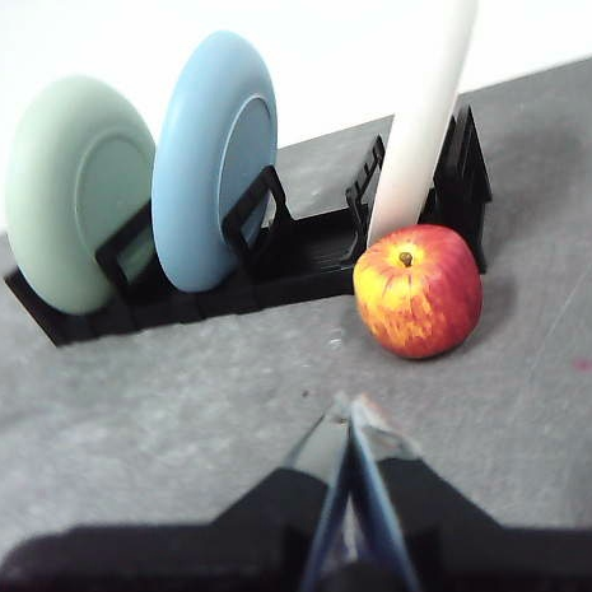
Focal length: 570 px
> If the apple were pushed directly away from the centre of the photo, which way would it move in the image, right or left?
Right
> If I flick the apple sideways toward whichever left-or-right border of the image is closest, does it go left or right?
Right
